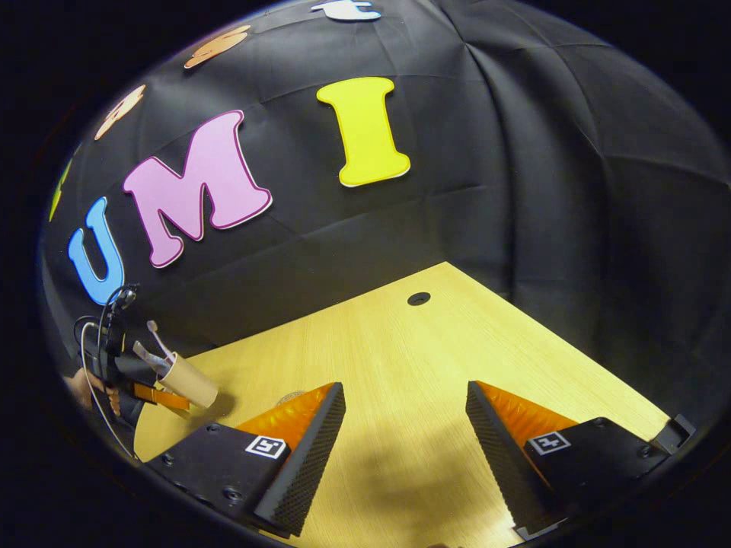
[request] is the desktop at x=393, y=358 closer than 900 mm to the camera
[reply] yes
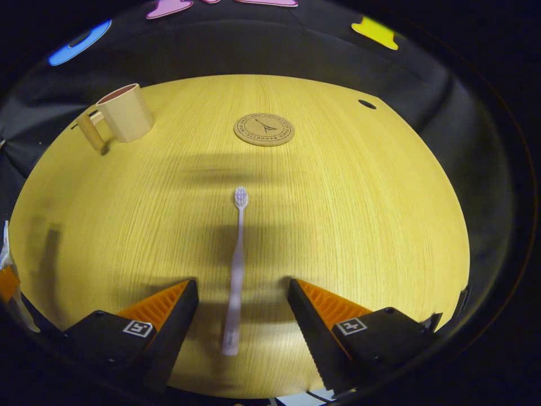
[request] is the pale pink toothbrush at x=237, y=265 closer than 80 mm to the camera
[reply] no
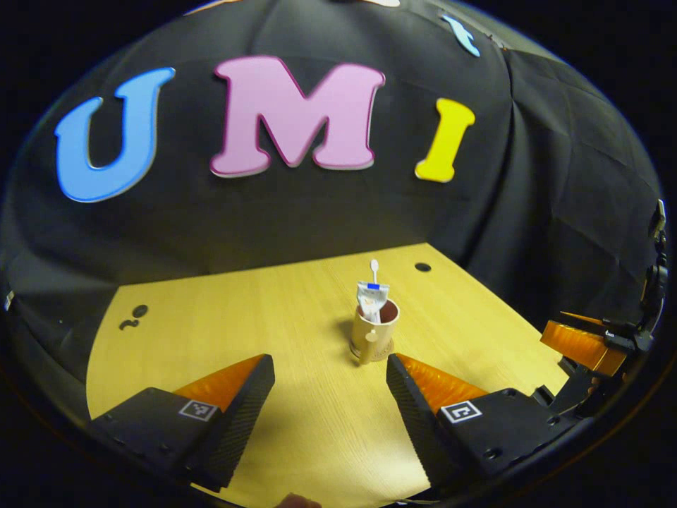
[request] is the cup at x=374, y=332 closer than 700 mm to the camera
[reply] yes
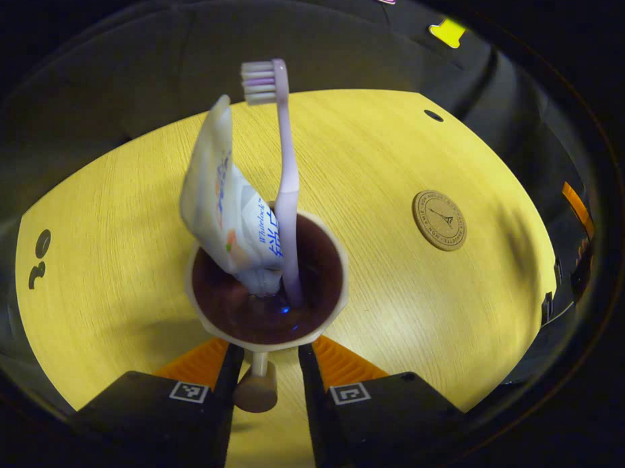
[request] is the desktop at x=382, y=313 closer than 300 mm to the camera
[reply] yes
